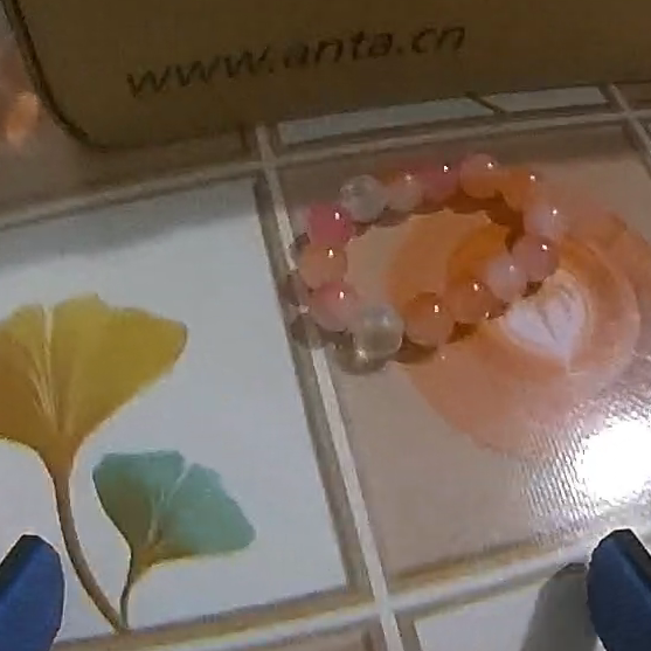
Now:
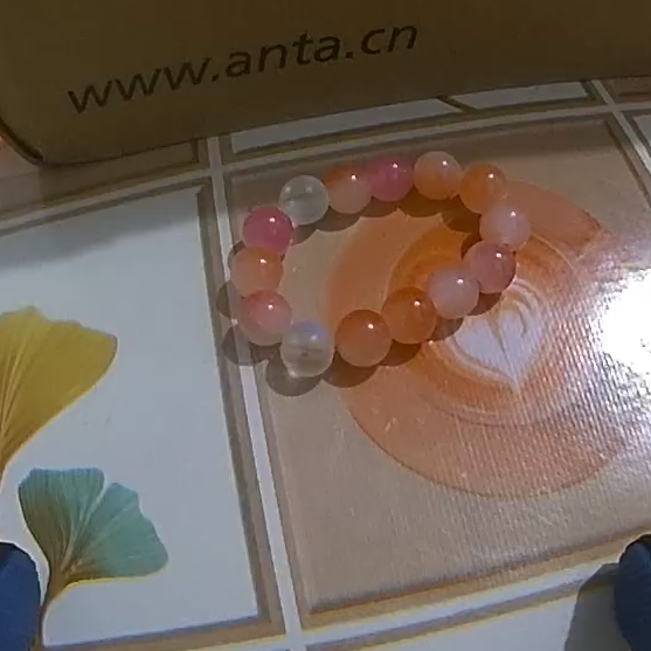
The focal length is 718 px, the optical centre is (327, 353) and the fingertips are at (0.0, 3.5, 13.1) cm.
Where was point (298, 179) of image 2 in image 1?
[357, 177]
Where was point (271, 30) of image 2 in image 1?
[331, 25]
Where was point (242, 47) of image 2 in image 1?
[302, 39]
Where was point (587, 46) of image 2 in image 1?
[612, 52]
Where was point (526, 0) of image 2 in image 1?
[569, 12]
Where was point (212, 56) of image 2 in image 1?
[271, 47]
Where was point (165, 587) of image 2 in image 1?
[252, 563]
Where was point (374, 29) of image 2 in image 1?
[425, 29]
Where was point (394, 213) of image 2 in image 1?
[443, 210]
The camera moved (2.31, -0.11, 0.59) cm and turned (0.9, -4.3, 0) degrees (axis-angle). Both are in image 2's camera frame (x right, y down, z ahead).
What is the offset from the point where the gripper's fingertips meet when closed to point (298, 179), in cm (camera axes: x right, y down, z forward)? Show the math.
Match in image 1: (357, 177)
Lens distortion: small
Without the rotation = (357, 177) rotated by (-0.9, 4.3, 0) degrees = (411, 188)
Disparity in x = 411 - 298 = 113 px
Pixels from centre = 411 - 327 = 84 px
Depth = (focal length * move right - pixels from centre * move ahead) / disparity = (718 * 2.31 - 84 * 0.59) / 113 = (1658.58 - 49.56) / 113 = 1609.02 / 113 = 14.2 cm
Right of the camera = (x - centre x) * depth / focal length = (298 - 327) * 14.2 / 718 = -0.6 cm
Down from the camera = (y - centre y) * depth / focal length = (179 - 353) * 14.2 / 718 = -3.4 cm
From the fingertips = (right, down, depth) - fingertips = (-0.6, -3.4, 14.2) - (0.0, 3.5, 13.1) = (-0.6, -6.9, 1.1) cm
Between the fingers? no
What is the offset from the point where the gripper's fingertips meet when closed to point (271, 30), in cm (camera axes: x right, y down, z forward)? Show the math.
Match in image 1: (331, 25)
Lens distortion: large, but it mostly cancels out here
Without the rotation = (331, 25) rotated by (-0.9, 4.3, 0) degrees = (385, 38)
Disparity in x = 385 - 271 = 114 px
Pixels from centre = 385 - 327 = 58 px
Depth = (focal length * move right - pixels from centre * move ahead) / disparity = (718 * 2.31 - 58 * 0.59) / 114 = (1658.58 - 34.22) / 114 = 1624.36 / 114 = 14.2 cm
Right of the camera ≈ -1.2 cm
Down from the camera ≈ -6.9 cm
From the fingertips = (right, down, depth) - fingertips = (-1.2, -6.9, 14.2) - (0.0, 3.5, 13.1) = (-1.2, -10.4, 1.1) cm
Between the fingers? no
